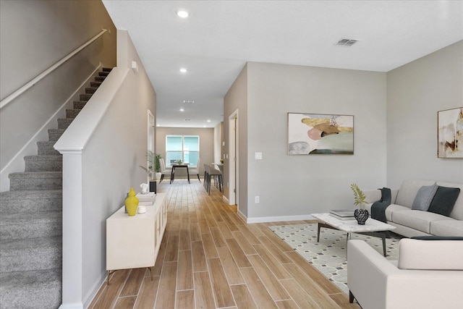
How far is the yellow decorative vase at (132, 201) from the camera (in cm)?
217.8
